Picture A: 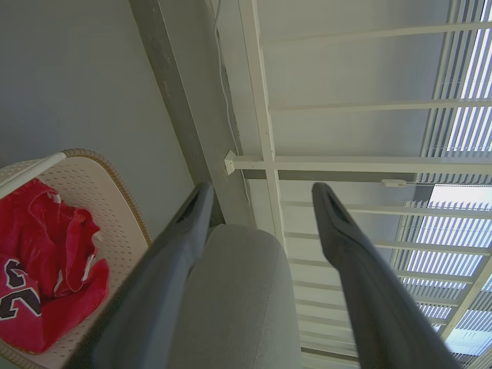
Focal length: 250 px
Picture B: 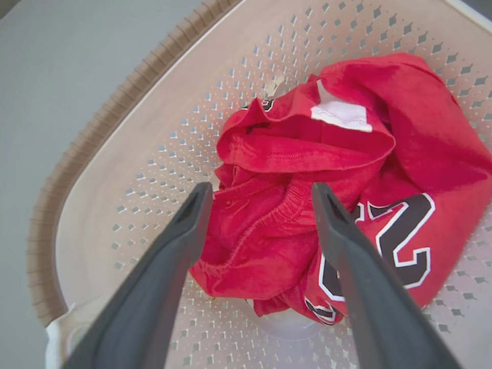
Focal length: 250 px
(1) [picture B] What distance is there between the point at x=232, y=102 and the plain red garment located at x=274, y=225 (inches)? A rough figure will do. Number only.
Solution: 4
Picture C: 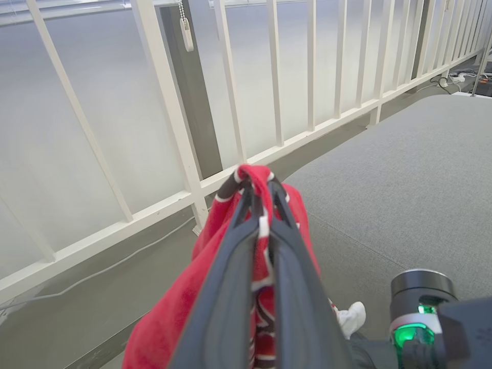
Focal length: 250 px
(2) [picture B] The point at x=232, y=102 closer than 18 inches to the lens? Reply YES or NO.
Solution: YES.
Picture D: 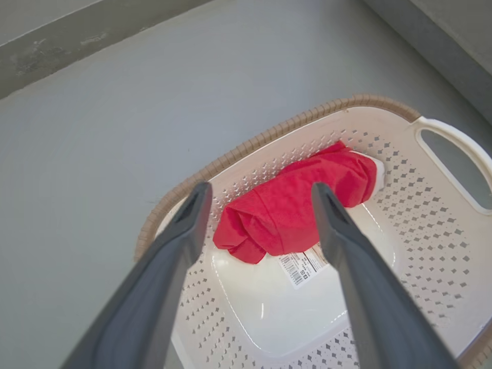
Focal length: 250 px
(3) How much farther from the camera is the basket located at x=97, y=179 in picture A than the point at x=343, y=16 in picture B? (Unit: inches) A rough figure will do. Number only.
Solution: 8
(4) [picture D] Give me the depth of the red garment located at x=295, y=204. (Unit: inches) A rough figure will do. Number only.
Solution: 11
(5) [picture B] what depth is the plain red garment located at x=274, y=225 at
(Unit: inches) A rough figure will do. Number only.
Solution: 8
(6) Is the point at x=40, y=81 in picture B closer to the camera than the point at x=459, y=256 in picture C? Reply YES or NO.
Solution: YES.
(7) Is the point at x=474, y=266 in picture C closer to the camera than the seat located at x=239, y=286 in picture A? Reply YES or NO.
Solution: YES.
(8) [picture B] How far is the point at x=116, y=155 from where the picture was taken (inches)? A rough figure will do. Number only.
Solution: 5
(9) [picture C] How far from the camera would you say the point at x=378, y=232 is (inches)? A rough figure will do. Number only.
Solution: 18
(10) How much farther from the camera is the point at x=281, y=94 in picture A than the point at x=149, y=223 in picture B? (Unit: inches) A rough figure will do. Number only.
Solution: 31
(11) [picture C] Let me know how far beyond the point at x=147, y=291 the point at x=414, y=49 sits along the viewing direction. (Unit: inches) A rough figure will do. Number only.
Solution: 28
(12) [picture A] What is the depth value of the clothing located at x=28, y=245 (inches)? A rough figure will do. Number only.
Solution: 14
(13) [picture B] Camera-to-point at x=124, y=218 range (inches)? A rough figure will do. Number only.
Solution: 6
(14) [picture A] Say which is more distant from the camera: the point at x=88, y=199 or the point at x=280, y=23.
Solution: point at x=280, y=23
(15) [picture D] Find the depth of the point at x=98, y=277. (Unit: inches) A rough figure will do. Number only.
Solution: 13
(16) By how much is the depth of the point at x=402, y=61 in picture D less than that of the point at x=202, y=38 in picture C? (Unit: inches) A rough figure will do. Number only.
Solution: 15
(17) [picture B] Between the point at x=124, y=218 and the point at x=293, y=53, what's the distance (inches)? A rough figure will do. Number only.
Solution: 7
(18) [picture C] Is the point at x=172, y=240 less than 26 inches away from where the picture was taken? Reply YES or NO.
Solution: NO.
